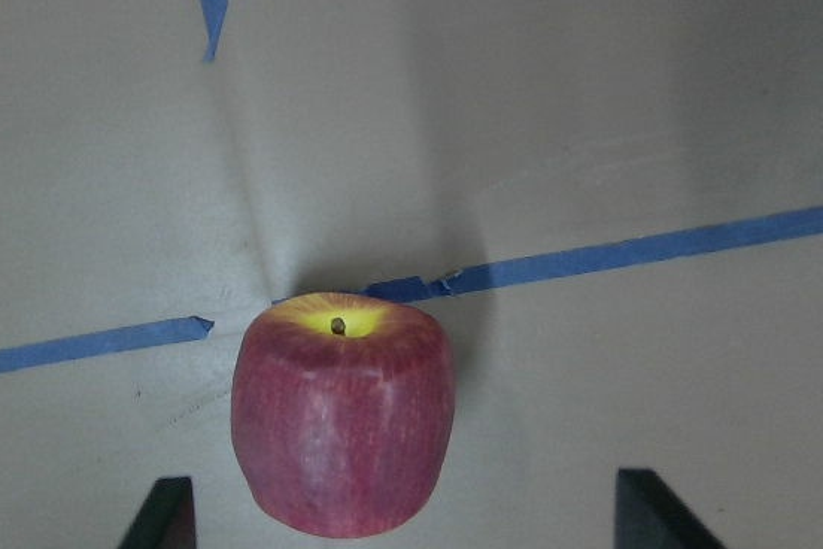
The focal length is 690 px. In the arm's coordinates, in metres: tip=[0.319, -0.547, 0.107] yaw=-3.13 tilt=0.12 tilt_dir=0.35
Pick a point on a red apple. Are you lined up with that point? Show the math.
Red apple: pixel (343, 379)
Going straight down, the gripper lands at: (408, 414)
Gap right in the image ≈ -0.019 m
Gap up in the image ≈ 0.011 m
Image right, in the arm's axes = (cos(yaw), sin(yaw)) = (cos(-3.13), sin(-3.13)) = (-1.000, -0.012)
Image up, in the arm's axes = (-sin(yaw), cos(yaw)) = (0.012, -1.000)
Move = gap right · image right + gap up · image up = -0.019 · (-1.000, -0.012) + 0.011 · (0.012, -1.000) = (0.019, -0.011) m
New position = tip + move = (0.319, -0.547) + (0.019, -0.011) = (0.338, -0.558) m
Length of the move = √(0.019² + (-0.011)²) = 0.022 m
Lined up (within 0.02 m)? 0.022 ≥ 0.02, so no
